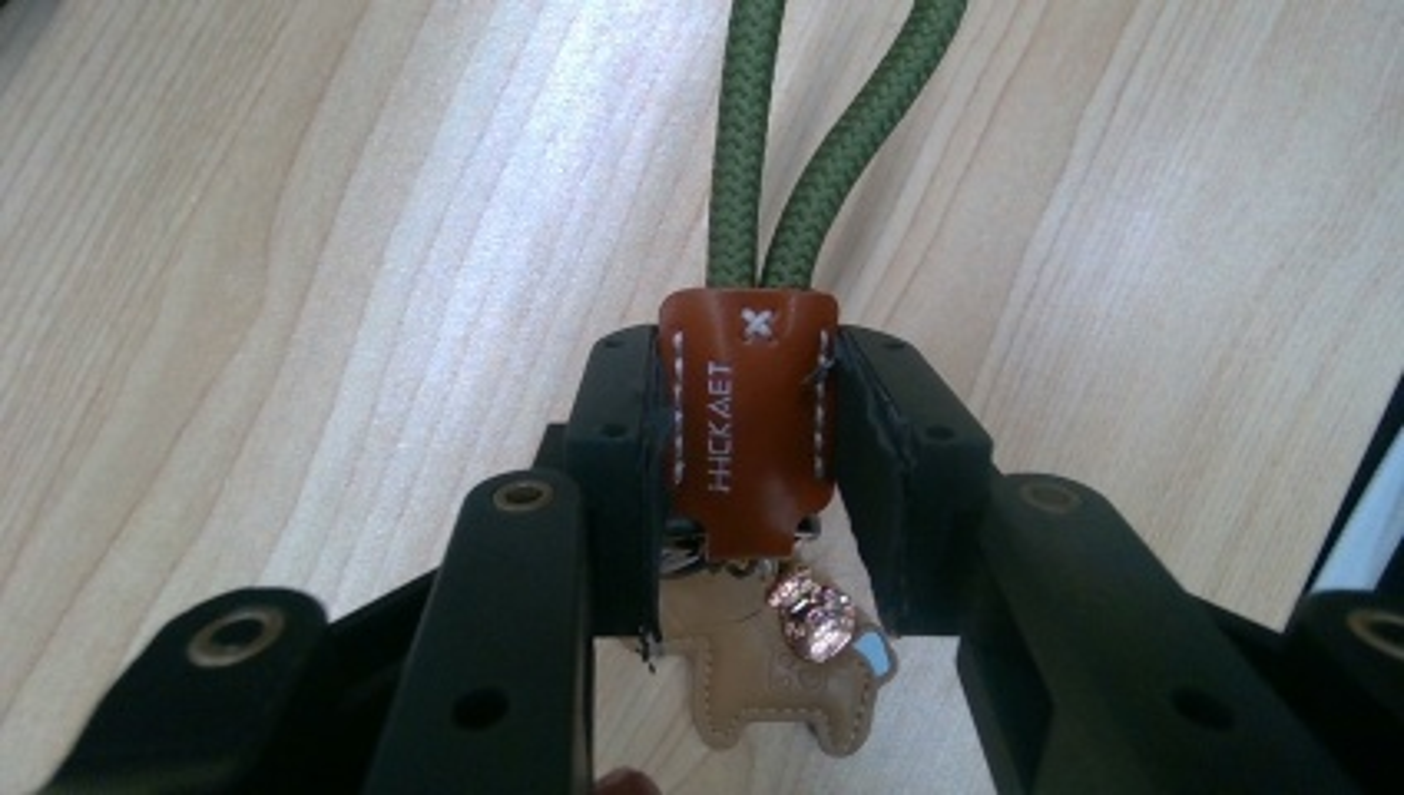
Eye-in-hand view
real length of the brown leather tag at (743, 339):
3.4 cm
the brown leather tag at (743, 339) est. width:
2.0 cm
